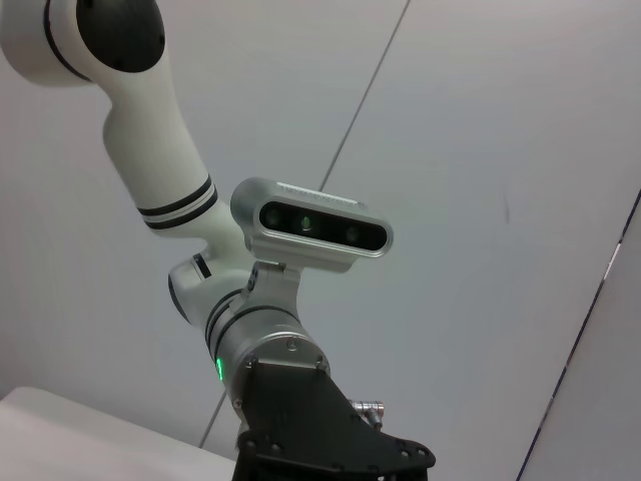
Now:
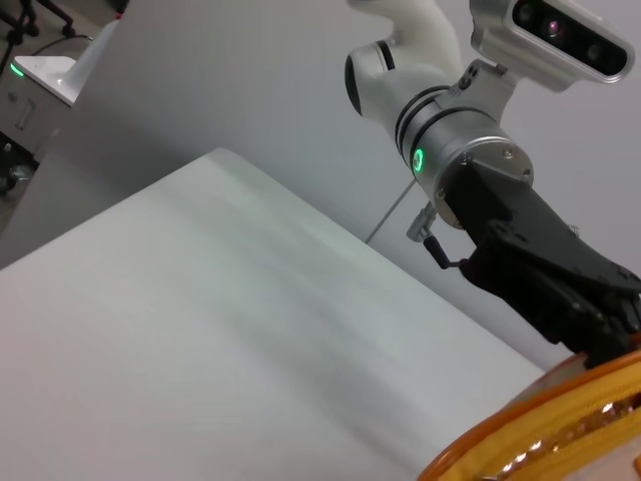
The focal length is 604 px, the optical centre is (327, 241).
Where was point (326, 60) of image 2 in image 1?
[125, 266]
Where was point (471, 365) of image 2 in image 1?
out of view
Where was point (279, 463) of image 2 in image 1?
out of view
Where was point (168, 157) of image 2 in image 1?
out of view
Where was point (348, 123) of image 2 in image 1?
[160, 321]
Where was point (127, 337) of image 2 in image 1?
out of view
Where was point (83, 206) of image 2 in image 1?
out of view
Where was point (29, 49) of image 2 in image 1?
out of view
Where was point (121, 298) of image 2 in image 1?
out of view
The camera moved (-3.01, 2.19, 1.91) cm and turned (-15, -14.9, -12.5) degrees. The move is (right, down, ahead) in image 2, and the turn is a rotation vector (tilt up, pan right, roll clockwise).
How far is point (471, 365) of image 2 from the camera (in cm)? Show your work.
Match in image 1: out of view, so can't triangulate
Estimated depth ≈ 76.7 cm
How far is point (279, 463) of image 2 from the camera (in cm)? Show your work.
Match in image 1: out of view, so can't triangulate
Estimated depth ≈ 43.3 cm
